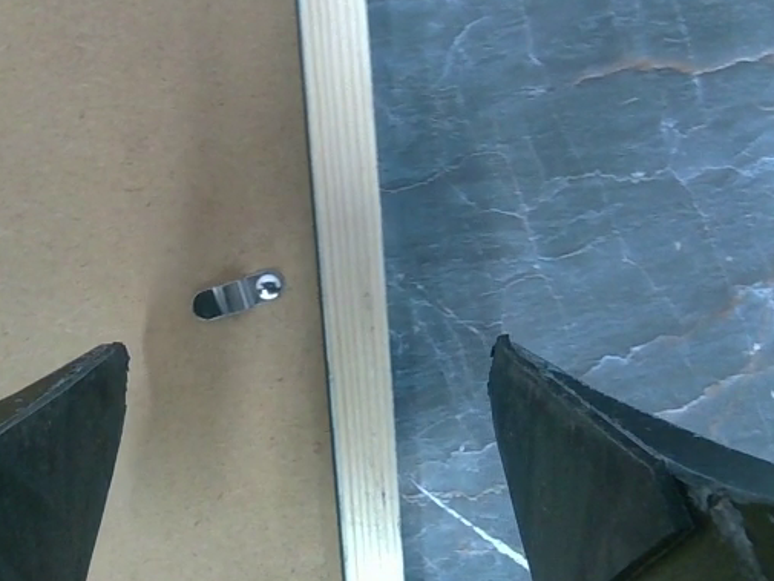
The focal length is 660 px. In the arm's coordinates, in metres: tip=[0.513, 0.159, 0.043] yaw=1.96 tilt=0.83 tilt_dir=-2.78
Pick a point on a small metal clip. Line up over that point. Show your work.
Small metal clip: pixel (219, 302)
Spot straight below the gripper: (304, 341)
Gap right in the picture ≈ -0.022 m
Gap up in the picture ≈ 0.010 m
Picture right, in the arm's axes = (cos(yaw), sin(yaw)) = (cos(1.96), sin(1.96)) = (-0.379, 0.925)
Picture up, in the arm's axes = (-sin(yaw), cos(yaw)) = (-0.925, -0.379)
Move = gap right × picture right + gap up × picture up = -0.022 × (-0.379, 0.925) + 0.010 × (-0.925, -0.379) = (-0.001, -0.024) m
Target = tip + move = (0.513, 0.159) + (-0.001, -0.024) = (0.512, 0.135) m
Length of the move = √((-0.001)² + (-0.024)²) = 0.024 m
Lined up before the move (within 0.02 m)? 0.024 ≥ 0.02, so no
